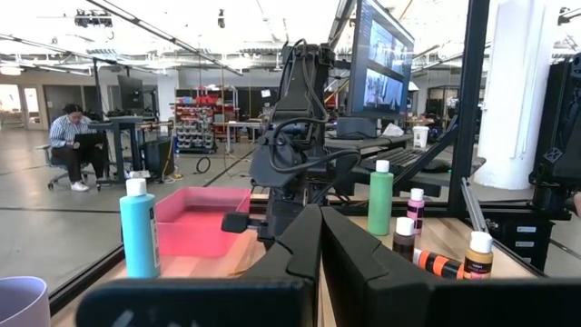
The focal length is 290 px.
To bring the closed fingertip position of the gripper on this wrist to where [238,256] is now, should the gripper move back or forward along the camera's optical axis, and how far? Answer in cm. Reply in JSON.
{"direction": "forward", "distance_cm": 34.1}

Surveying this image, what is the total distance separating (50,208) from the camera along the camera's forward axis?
91.05 inches

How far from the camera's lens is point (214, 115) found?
408.0 centimetres

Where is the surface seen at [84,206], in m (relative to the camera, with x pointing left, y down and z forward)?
(1.690, 0.328, 2.364)

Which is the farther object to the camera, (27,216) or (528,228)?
(27,216)

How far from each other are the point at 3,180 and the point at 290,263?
3891 mm

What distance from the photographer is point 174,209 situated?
585 millimetres

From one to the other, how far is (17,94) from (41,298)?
16.449 ft

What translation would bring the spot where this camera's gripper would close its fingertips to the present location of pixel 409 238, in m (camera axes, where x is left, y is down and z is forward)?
(-0.167, 0.090, 0.334)

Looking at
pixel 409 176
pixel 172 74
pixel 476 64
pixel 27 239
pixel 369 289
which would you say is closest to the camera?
pixel 369 289

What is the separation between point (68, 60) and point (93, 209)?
102.64 inches

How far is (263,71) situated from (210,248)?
3.897 m

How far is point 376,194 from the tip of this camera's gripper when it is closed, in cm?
48.8

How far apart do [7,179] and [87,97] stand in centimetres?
148.9

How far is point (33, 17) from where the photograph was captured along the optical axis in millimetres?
3525

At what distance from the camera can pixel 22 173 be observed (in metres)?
2.955

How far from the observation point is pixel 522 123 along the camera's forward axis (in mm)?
2298

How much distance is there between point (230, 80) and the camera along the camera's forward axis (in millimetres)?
4065

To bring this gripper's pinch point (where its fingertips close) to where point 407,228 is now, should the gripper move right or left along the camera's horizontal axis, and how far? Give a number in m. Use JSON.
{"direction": "right", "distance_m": 0.162}

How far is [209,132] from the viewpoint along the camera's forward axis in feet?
13.228

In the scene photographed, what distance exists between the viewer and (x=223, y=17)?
3691 millimetres

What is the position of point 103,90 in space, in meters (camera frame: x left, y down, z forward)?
(2.510, -1.006, 3.868)

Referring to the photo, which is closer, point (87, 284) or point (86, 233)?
point (87, 284)

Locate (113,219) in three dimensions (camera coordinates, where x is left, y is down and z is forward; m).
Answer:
(1.350, 0.398, 2.188)

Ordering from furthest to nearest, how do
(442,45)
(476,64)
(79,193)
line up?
(442,45)
(79,193)
(476,64)

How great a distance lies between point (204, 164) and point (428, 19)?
122.66 inches

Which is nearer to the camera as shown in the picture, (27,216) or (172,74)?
(27,216)
